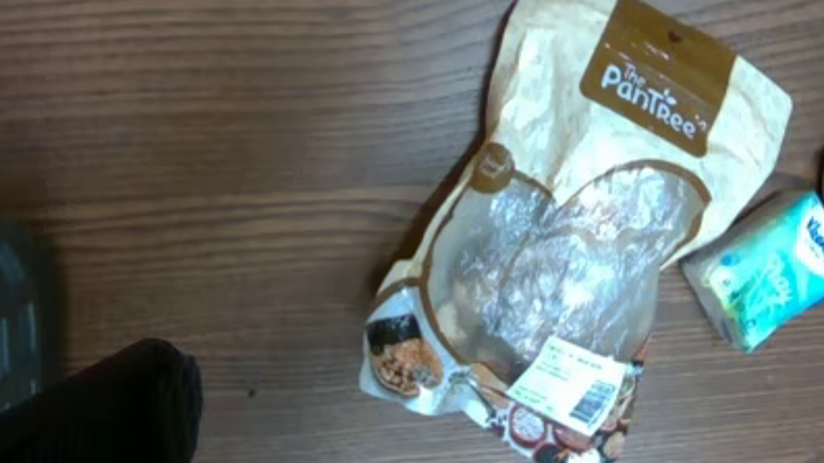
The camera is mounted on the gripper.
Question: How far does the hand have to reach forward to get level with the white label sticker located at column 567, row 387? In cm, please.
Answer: 15.5 cm

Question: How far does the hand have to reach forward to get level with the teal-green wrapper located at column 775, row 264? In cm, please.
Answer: 20.1 cm

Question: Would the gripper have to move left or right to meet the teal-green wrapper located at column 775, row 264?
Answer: Right

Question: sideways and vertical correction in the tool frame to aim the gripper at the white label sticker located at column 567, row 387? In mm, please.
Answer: Right: 25 mm, down: 162 mm

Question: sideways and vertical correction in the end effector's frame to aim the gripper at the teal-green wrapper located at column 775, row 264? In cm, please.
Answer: Right: 12.9 cm, down: 12.7 cm

